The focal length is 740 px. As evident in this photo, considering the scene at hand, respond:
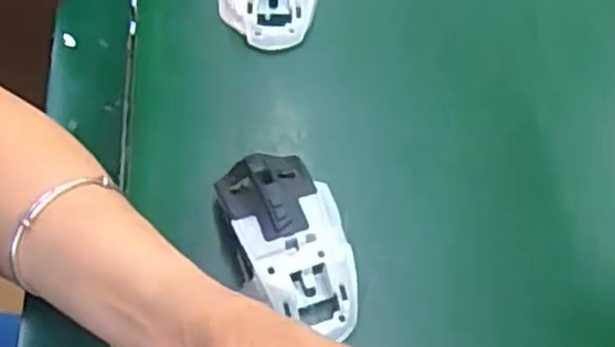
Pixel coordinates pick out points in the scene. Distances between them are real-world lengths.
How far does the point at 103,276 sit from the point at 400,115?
23.1cm

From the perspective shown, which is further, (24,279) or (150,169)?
(150,169)

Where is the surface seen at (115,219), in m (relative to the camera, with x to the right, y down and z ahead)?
(-0.097, 0.023, 0.373)

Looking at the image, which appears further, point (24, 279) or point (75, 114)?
point (75, 114)

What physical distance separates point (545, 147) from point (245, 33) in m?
0.212

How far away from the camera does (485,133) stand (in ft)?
1.599

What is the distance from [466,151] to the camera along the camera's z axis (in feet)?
1.590

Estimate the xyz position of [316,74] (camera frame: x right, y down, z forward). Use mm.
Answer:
(6, -68, 502)

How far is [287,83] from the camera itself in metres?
0.495

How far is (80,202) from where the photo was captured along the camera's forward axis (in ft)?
1.240

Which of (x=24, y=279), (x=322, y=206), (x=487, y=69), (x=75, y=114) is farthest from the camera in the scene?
(x=487, y=69)

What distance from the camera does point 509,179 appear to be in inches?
18.64

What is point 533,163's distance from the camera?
0.476m

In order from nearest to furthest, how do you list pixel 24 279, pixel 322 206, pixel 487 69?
pixel 24 279 < pixel 322 206 < pixel 487 69

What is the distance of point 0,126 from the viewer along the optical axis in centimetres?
40.6

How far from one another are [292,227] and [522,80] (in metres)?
0.207

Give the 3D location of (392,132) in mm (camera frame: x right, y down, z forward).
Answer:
(57, -28, 492)

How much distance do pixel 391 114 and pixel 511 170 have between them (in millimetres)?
86

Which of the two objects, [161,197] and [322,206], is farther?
[161,197]

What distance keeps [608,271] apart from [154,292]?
27.8 centimetres

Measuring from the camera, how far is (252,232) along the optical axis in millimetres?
401

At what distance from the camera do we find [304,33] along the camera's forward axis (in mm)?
496

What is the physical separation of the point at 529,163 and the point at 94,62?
0.958ft
